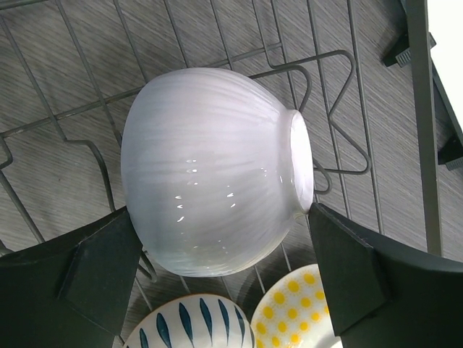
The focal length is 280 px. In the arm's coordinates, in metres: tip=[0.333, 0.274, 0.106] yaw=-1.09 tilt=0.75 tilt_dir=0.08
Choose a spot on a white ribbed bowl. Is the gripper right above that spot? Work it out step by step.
White ribbed bowl: pixel (215, 156)
Going straight down, the gripper lands at: (227, 207)
Offset right in the picture: about -0.015 m
Offset up in the picture: about 0.032 m
Picture right, in the arm's axes = (cos(yaw), sin(yaw)) = (cos(-1.09), sin(-1.09)) = (0.462, -0.887)
Picture up, in the arm's axes = (-sin(yaw), cos(yaw)) = (0.887, 0.462)
Move = offset right * picture right + offset up * picture up = -0.015 * (0.462, -0.887) + 0.032 * (0.887, 0.462) = (0.021, 0.028) m
Target = tip + move = (0.333, 0.274) + (0.021, 0.028) = (0.354, 0.302) m
Length of the move = sqrt(0.021^2 + 0.028^2) = 0.035 m
Lined up (within 0.02 m)? 0.035 >= 0.02, so no
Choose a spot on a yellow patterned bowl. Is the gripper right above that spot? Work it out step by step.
Yellow patterned bowl: pixel (291, 315)
Going straight down, the gripper lands at: (227, 207)
Offset right in the picture: about 0.072 m
Offset up in the picture: about -0.115 m
Picture right, in the arm's axes = (cos(yaw), sin(yaw)) = (cos(-1.09), sin(-1.09)) = (0.462, -0.887)
Picture up, in the arm's axes = (-sin(yaw), cos(yaw)) = (0.887, 0.462)
Move = offset right * picture right + offset up * picture up = 0.072 * (0.462, -0.887) + (-0.115) * (0.887, 0.462) = (-0.069, -0.117) m
Target = tip + move = (0.333, 0.274) + (-0.069, -0.117) = (0.264, 0.157) m
Length of the move = sqrt((-0.069)^2 + (-0.117)^2) = 0.136 m
Lined up (within 0.02 m)? 0.136 >= 0.02, so no
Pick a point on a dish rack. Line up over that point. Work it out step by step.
Dish rack: pixel (153, 279)
Going straight down, the gripper lands at: (227, 207)
Offset right in the picture: about -0.035 m
Offset up in the picture: about -0.087 m
Picture right, in the arm's axes = (cos(yaw), sin(yaw)) = (cos(-1.09), sin(-1.09)) = (0.462, -0.887)
Picture up, in the arm's axes = (-sin(yaw), cos(yaw)) = (0.887, 0.462)
Move = offset right * picture right + offset up * picture up = -0.035 * (0.462, -0.887) + (-0.087) * (0.887, 0.462) = (-0.093, -0.009) m
Target = tip + move = (0.333, 0.274) + (-0.093, -0.009) = (0.240, 0.265) m
Length of the move = sqrt((-0.093)^2 + (-0.009)^2) = 0.093 m
Lined up before the move (within 0.02 m)? 0.093 >= 0.02, so no
